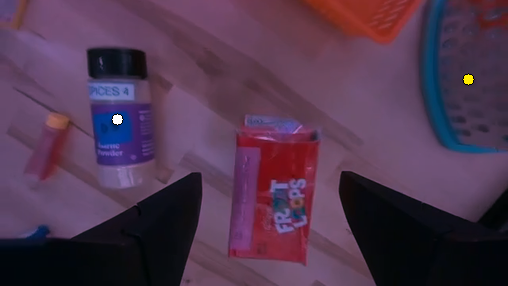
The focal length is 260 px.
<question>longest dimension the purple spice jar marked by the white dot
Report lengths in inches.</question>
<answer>4.3</answer>
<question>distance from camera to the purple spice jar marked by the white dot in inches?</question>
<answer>7.8</answer>
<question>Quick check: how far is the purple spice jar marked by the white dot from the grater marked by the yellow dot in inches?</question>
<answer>10.7</answer>
